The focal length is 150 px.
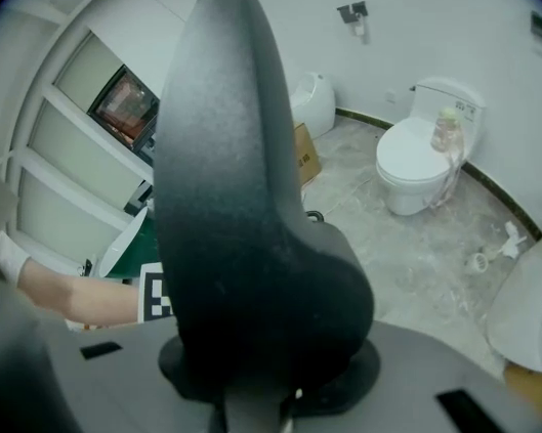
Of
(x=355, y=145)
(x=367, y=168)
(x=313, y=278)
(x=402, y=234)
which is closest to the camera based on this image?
(x=313, y=278)

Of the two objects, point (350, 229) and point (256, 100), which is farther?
point (350, 229)

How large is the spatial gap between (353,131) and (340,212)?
971 mm

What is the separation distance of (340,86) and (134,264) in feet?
9.891

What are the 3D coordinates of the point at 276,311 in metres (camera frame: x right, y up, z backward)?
(0.002, -0.036, -0.053)

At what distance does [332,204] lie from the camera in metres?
1.052

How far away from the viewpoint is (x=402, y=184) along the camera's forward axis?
1.643 feet

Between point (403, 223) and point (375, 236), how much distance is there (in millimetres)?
197

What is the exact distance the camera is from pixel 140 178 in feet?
5.776

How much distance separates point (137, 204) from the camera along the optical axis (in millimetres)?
2177

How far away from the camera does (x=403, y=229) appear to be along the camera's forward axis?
741 millimetres

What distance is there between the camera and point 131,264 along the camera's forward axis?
144.1 cm

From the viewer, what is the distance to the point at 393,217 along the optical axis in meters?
0.803

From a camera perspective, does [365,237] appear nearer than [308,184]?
Yes

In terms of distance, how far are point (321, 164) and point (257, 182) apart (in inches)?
55.30

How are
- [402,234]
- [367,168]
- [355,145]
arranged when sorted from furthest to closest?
[355,145] → [367,168] → [402,234]

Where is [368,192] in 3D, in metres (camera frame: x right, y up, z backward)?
(0.672, 0.169, -0.968)

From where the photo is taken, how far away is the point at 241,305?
0.053 metres

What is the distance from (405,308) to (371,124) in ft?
5.256

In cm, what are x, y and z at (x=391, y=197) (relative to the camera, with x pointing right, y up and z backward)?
(69.2, 11.9, -75.6)

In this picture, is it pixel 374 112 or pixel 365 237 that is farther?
pixel 374 112

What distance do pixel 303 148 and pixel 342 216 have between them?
54.8 centimetres

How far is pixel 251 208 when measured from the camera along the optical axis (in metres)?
0.054
